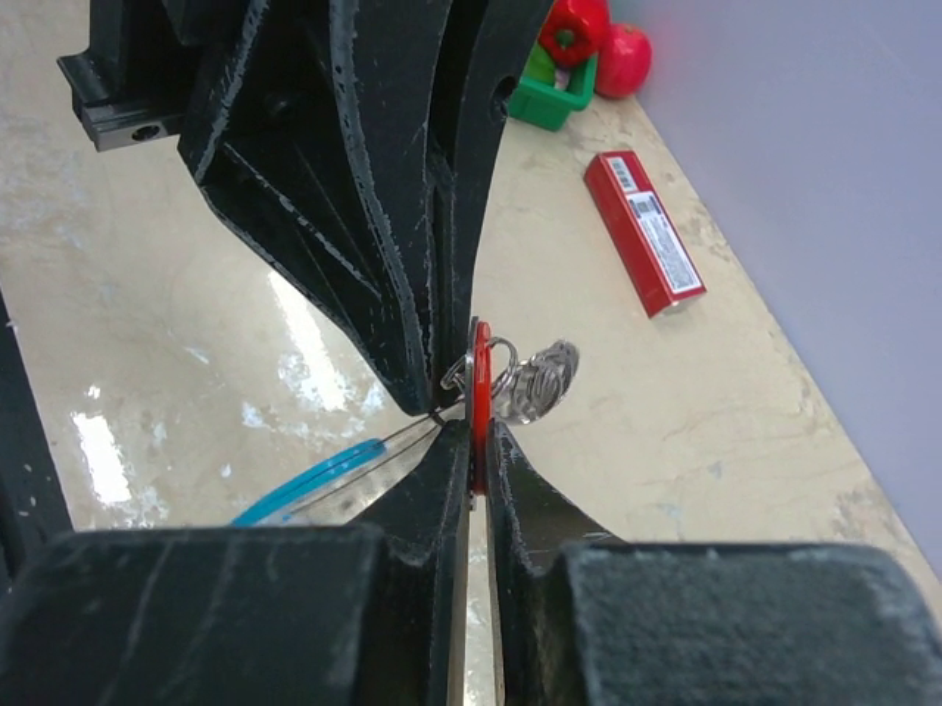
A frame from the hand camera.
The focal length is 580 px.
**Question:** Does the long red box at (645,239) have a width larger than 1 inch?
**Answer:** yes

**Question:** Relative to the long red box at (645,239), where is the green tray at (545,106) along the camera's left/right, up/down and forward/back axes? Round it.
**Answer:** 4 inches left; 6 inches up; 1 inch forward

